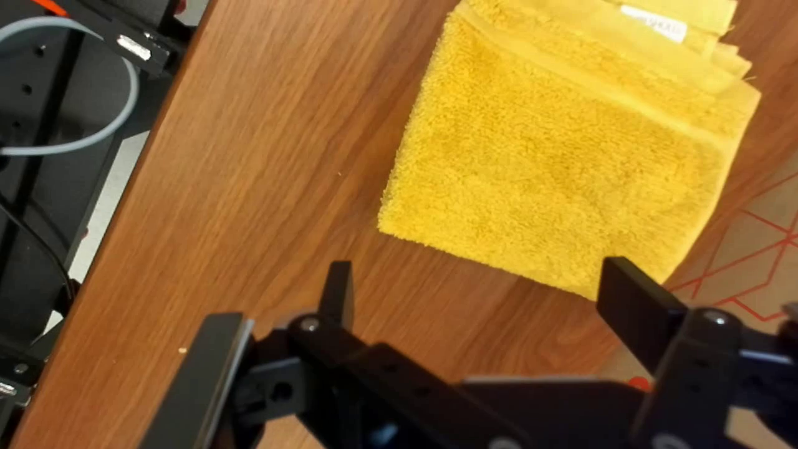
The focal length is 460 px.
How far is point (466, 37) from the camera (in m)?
0.244
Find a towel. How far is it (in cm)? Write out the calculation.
Pixel: (560, 149)
Endpoints: (425, 74), (729, 171)
Apparent span = √((729 − 425)² + (171 − 74)²) = 319 px
Real span ≈ 19.4 cm
Depth = focal length × real span ÷ apparent span = 460 × 19.4 ÷ 319 = 28.0 cm
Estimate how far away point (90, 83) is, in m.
0.300
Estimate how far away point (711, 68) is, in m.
0.260
